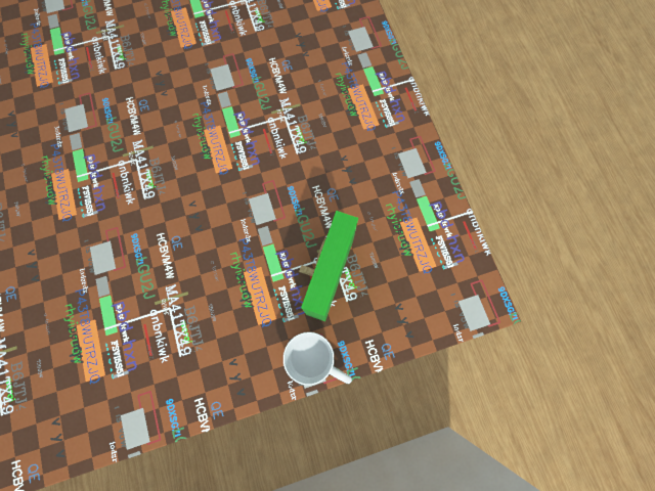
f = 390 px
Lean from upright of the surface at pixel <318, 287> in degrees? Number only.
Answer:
90
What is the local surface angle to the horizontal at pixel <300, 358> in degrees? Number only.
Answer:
0
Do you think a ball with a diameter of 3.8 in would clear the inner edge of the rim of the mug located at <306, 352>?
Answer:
no
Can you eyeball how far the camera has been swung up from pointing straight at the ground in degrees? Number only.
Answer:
14
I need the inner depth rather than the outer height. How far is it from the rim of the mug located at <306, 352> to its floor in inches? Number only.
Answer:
2.2
